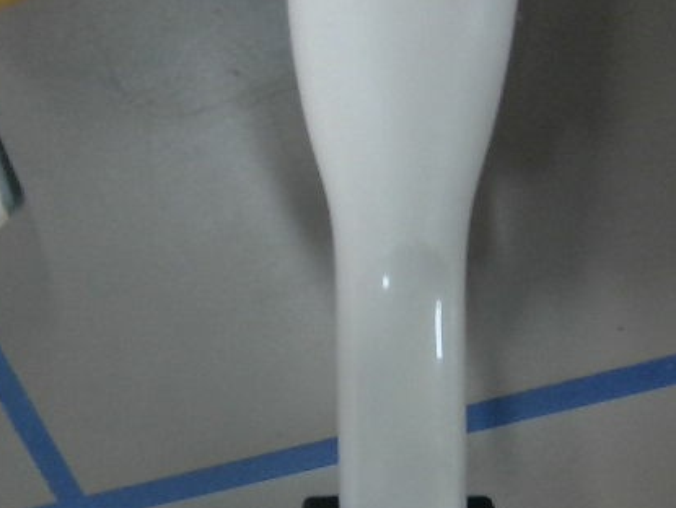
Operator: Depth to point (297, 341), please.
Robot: about 214 mm
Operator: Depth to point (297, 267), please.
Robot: about 206 mm
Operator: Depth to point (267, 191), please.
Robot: about 198 mm
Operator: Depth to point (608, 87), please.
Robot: about 182 mm
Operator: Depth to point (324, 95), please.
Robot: about 133 mm
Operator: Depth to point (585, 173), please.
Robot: about 190 mm
